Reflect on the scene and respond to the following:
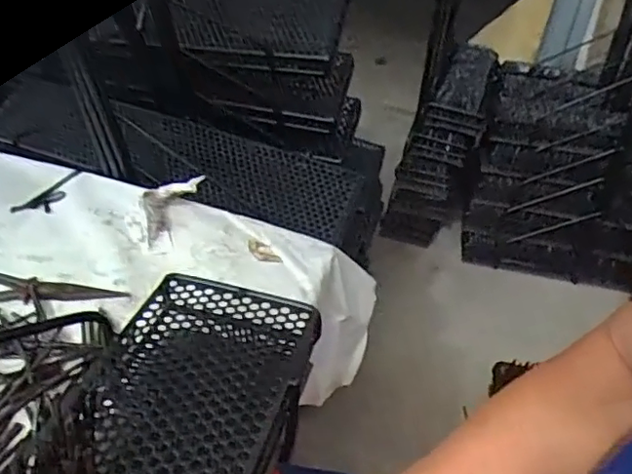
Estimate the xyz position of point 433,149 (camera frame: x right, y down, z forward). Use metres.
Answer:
(0.319, -0.237, 1.710)

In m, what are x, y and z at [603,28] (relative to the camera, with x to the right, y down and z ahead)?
(0.923, -0.670, 2.032)

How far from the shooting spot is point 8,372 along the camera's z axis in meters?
0.561

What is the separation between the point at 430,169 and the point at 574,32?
76.9cm

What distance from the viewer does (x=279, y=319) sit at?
0.545 m

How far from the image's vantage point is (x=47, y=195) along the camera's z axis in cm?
81.9

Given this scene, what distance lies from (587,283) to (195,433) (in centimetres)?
157.2

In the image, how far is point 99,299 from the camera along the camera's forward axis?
0.653 m

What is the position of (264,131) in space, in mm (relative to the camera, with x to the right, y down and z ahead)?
(-91, -188, 1116)

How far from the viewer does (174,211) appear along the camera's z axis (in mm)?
802

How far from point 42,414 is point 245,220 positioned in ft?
1.195

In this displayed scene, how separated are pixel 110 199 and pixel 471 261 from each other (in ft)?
3.959

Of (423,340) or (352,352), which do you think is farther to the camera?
(423,340)

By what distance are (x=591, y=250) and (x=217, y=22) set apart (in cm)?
122.7

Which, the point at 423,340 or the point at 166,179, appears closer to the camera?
the point at 166,179

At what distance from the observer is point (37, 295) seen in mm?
649

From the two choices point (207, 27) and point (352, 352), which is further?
point (207, 27)

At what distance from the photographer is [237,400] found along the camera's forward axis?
18.07 inches

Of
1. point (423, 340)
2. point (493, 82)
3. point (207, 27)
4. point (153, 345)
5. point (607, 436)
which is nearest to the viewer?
point (607, 436)

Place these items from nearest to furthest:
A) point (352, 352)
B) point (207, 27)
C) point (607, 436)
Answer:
1. point (607, 436)
2. point (352, 352)
3. point (207, 27)

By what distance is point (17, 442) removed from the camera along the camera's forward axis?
507mm

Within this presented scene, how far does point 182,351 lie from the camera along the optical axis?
49.8 centimetres

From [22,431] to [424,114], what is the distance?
1.429 m
